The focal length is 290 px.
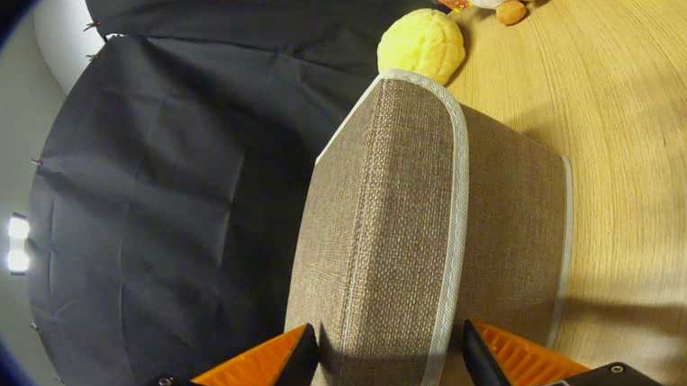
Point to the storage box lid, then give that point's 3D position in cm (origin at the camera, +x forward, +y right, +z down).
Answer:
[384,250], at (11.9, 1.7, 2.7)

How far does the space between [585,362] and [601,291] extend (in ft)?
0.216

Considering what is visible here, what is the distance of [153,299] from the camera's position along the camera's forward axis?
0.766 metres

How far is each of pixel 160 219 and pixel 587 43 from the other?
1.080 m

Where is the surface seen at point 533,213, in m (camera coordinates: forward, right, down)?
(0.166, 0.125, 0.015)

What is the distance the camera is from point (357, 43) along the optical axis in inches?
34.15

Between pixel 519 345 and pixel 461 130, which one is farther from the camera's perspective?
pixel 461 130

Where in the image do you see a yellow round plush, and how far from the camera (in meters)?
[421, 44], 0.358 meters

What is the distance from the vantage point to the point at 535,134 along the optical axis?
24.5 cm

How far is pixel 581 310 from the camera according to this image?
0.491ft

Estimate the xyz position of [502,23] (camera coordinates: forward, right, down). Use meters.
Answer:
(0.303, 0.208, -0.278)

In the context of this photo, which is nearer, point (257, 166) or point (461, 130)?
point (461, 130)

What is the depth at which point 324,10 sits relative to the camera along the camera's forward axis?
2.311ft

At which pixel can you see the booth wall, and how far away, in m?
(158, 178), 0.841 m

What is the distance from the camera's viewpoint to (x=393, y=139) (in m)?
0.131

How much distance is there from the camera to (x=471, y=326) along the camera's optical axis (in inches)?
4.90

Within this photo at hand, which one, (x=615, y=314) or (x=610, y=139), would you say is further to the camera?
(x=610, y=139)

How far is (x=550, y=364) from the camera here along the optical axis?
0.075 m

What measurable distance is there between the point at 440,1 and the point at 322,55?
0.624m

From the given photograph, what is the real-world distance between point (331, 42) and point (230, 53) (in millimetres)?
357
